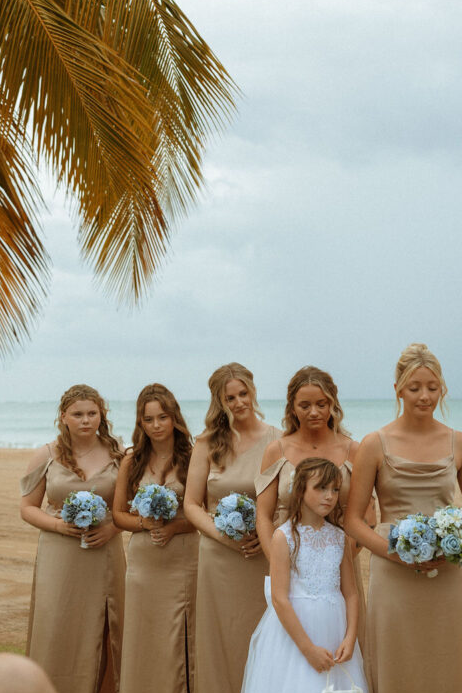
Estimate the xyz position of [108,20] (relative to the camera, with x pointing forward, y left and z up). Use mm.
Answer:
(6503, 841, 2242)

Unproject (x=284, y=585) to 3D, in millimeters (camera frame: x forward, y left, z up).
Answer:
(4838, -286, -1282)

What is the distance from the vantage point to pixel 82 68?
5648 mm

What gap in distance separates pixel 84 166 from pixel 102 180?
0.48ft

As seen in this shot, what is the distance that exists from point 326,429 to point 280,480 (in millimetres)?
430

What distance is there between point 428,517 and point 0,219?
3779mm

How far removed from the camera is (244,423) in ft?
19.7

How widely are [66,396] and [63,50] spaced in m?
2.32

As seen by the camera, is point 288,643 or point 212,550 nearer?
point 288,643

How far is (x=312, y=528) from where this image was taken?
496cm

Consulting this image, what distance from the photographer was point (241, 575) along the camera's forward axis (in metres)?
5.81

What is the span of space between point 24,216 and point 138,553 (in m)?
2.55

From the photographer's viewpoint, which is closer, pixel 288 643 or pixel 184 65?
pixel 288 643

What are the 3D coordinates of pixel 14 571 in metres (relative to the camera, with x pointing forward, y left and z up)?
(13.04, 3.09, -3.22)

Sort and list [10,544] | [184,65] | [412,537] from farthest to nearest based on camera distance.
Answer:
[10,544] → [184,65] → [412,537]

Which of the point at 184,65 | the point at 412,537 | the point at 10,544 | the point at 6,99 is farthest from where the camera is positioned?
the point at 10,544

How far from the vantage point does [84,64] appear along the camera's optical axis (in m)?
5.63

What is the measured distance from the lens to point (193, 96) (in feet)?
23.0

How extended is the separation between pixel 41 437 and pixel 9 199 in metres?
44.2

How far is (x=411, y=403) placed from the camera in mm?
4974

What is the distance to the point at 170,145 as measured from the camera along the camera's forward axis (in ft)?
23.1

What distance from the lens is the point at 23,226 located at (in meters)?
6.76

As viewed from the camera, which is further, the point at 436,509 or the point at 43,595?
the point at 43,595
